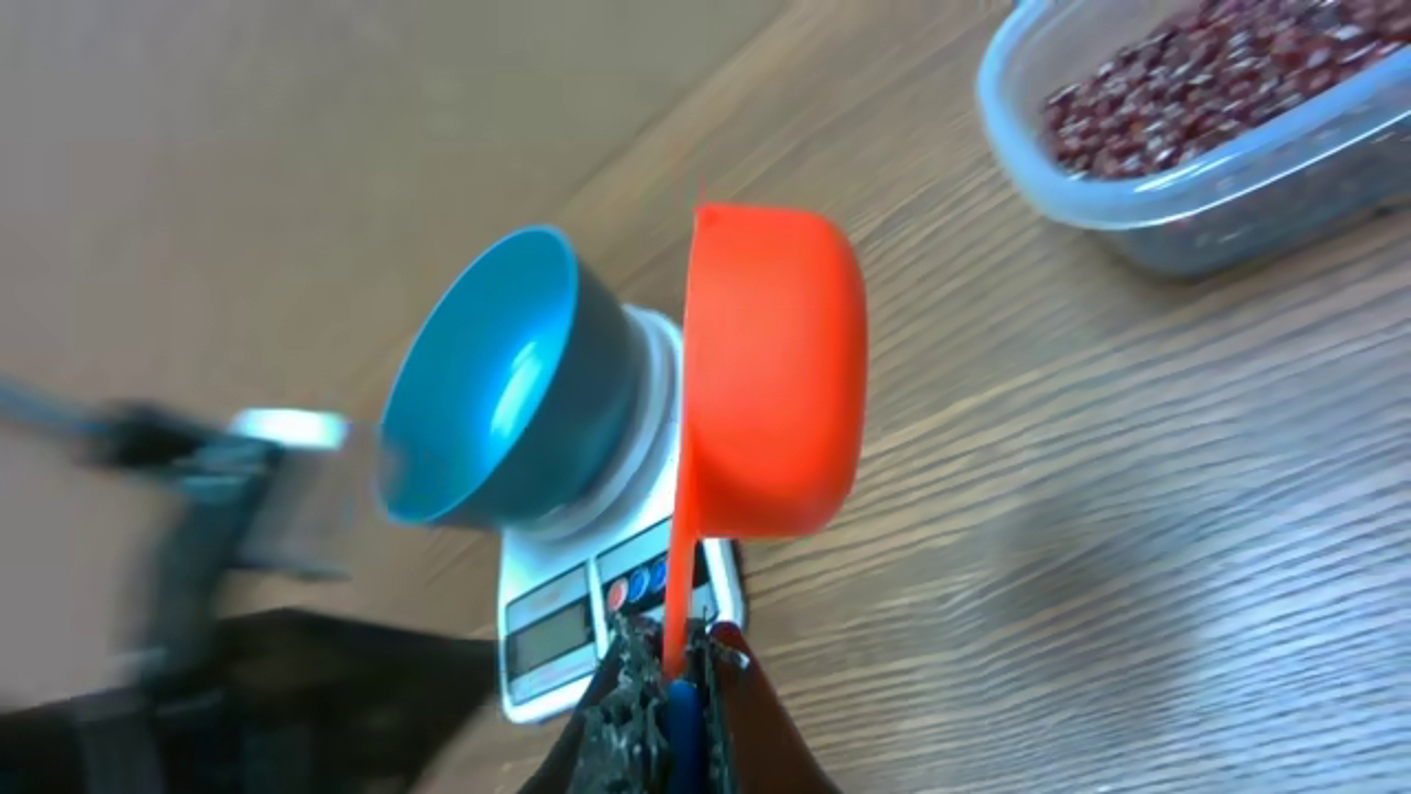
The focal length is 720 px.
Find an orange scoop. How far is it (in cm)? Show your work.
Pixel: (772, 365)
Opposite edges: (683, 438), (859, 450)
Span in pixels = √((859 − 683)² + (450 − 438)²) = 176 px
Physical span ≈ 2.5 cm
Depth = focal length × physical span / span in pixels = 720 × 2.5 / 176 = 10.2 cm
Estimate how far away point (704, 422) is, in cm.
9.2
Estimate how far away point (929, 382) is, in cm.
30.7
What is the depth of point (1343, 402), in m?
0.210
